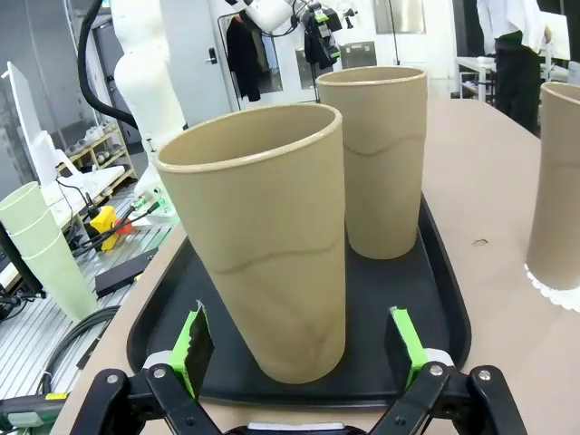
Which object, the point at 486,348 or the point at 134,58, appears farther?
the point at 134,58

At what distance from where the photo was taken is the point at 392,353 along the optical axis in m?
0.121

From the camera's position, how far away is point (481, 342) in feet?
0.643

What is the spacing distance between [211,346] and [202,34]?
13.939 ft

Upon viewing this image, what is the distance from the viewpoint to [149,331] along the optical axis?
252mm

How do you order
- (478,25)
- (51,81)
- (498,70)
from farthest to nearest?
1. (478,25)
2. (51,81)
3. (498,70)

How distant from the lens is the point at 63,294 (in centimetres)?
45.1

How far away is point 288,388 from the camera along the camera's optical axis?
197 millimetres

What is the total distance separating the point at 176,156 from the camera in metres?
0.151

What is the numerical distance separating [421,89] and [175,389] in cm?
22.4

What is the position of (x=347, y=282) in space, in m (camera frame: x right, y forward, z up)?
(0.044, 0.269, -0.047)

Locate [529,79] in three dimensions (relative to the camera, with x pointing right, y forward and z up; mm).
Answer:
(1454, 1522, 906)

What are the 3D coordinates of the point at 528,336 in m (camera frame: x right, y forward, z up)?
(0.170, 0.186, -0.081)

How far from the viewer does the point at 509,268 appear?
0.804 ft

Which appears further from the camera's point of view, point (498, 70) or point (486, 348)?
point (498, 70)

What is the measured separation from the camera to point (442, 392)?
0.273ft

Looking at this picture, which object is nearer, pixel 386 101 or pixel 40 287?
pixel 386 101

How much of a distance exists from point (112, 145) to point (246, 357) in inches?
127.17

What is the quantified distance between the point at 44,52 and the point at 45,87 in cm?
35.5

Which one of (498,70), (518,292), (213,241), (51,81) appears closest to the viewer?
(213,241)

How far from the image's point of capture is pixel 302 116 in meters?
0.167

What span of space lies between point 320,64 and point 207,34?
1448 mm

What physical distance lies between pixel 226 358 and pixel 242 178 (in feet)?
0.528
